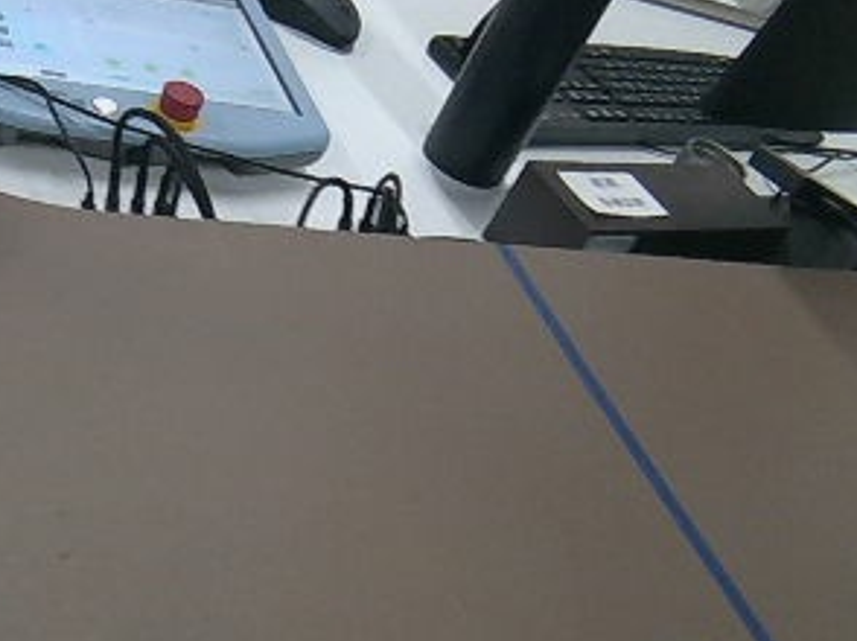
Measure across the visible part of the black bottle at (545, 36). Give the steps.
Real size: about 6.5 cm
Opposite edges: (497, 7), (574, 54)
Size in the image = sqrt((574 - 497)^2 + (54 - 7)^2) = 90 px
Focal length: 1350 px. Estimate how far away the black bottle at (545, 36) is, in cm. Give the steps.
Depth = focal length * real size / size in the image = 1350 * 6.5 / 90 = 97.5 cm
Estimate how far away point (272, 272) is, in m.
0.682
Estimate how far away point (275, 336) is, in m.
0.647
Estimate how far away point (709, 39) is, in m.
1.468
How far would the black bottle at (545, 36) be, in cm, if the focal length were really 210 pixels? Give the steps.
Depth = focal length * real size / size in the image = 210 * 6.5 / 90 = 15.2 cm
